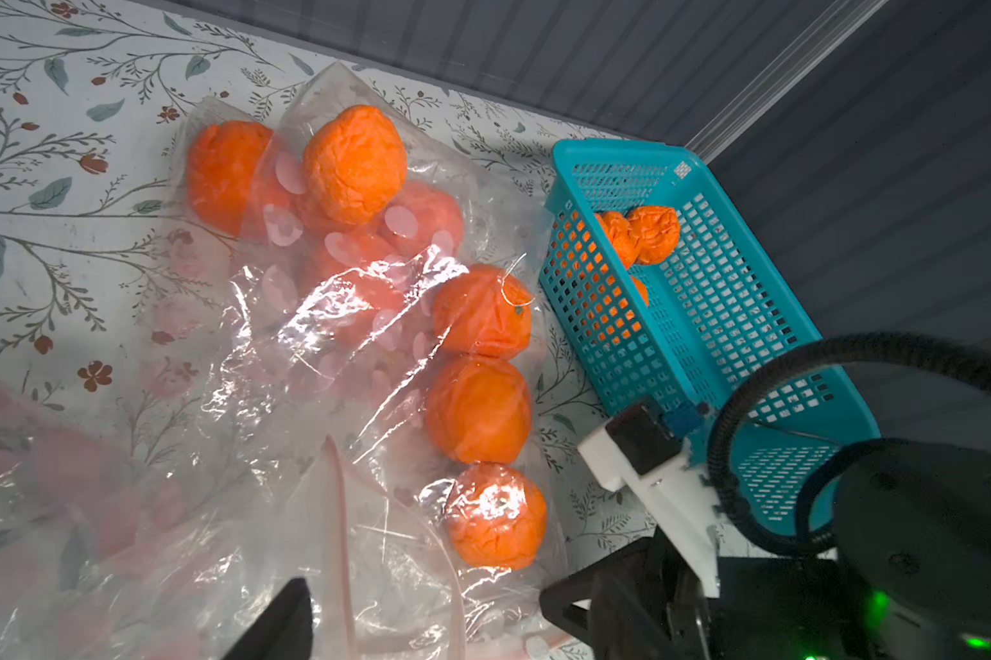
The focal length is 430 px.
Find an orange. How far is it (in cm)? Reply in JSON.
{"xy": [356, 151], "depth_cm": 24.7}
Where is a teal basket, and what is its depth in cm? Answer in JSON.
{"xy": [724, 317], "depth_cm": 50.6}
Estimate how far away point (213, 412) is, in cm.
26.5
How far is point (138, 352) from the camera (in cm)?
26.5
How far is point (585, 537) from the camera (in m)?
0.350
